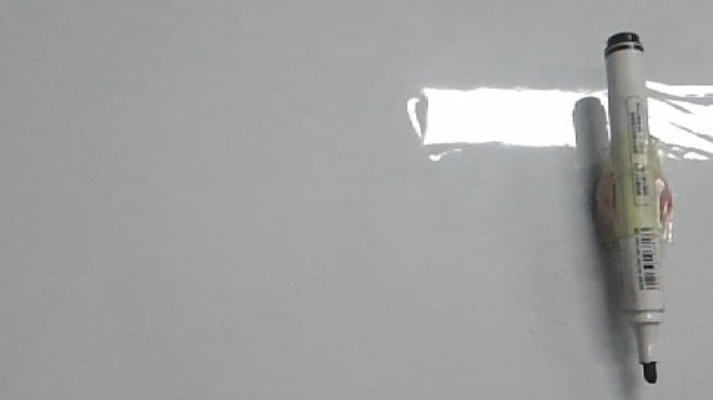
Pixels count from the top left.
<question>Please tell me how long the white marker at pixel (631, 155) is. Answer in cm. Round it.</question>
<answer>14</answer>
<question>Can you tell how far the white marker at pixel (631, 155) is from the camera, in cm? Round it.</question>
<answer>28</answer>
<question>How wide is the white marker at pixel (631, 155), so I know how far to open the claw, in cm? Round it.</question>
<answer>2</answer>
